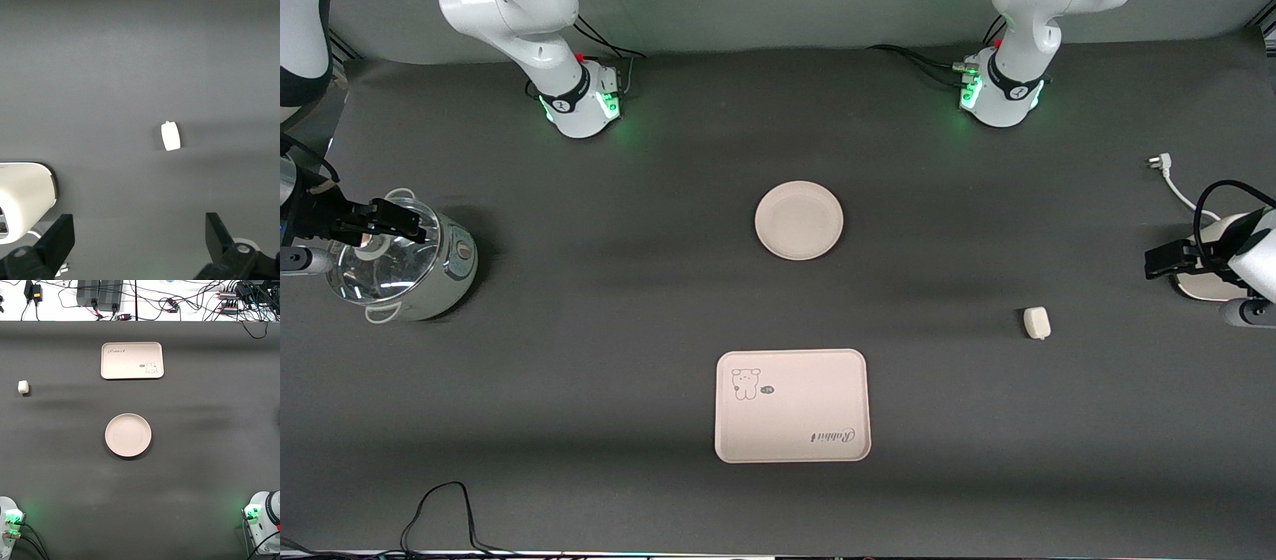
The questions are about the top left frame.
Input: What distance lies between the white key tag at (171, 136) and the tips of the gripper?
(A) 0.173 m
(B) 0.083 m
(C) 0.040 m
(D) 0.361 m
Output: (D)
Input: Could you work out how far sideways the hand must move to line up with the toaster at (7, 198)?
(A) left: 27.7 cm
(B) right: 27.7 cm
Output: (A)
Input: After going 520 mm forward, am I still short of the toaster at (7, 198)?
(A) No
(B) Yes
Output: (A)
